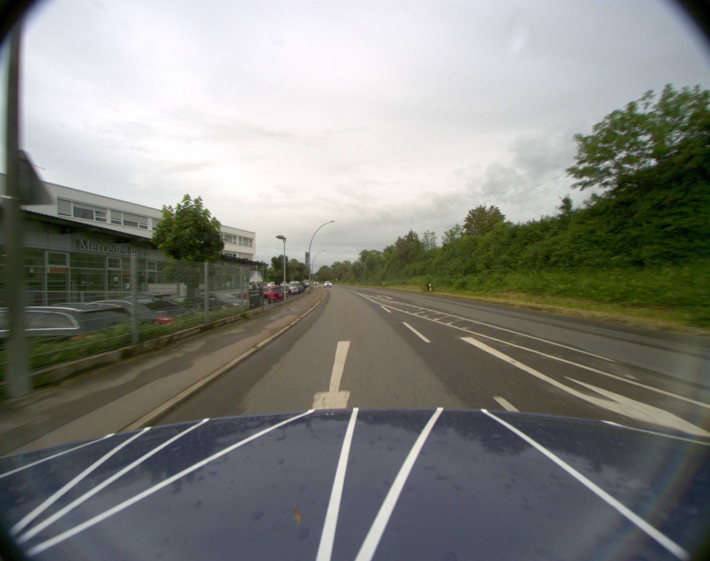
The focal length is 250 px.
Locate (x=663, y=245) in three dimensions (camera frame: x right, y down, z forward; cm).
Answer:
(1164, -144, 945)

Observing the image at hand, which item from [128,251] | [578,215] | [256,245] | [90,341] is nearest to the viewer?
[90,341]

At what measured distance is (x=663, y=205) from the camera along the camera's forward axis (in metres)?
9.58

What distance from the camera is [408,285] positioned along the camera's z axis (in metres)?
38.1

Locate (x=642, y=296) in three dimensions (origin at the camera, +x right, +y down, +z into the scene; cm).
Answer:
(1009, 47, 880)

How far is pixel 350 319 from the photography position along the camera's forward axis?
10927mm

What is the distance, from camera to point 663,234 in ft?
30.4

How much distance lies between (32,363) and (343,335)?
19.8 feet

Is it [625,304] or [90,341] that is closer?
[90,341]

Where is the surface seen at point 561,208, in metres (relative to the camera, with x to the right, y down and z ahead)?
(12.96, -4.73, 15.72)

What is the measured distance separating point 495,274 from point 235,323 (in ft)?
58.3

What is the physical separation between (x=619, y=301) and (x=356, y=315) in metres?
10.4

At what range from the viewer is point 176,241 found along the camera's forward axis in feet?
30.7

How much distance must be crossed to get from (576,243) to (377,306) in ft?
36.8

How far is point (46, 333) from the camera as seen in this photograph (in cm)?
375

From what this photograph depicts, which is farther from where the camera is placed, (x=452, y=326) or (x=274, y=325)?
(x=274, y=325)

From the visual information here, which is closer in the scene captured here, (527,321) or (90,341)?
(90,341)

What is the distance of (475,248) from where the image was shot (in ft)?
79.9

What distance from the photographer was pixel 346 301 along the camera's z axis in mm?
19705

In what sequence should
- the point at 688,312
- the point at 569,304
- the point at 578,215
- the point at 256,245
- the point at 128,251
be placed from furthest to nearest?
the point at 256,245 > the point at 128,251 > the point at 578,215 > the point at 569,304 > the point at 688,312

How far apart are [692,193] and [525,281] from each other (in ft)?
23.2

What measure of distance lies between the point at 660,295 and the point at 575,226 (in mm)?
7204

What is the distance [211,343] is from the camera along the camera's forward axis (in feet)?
22.1
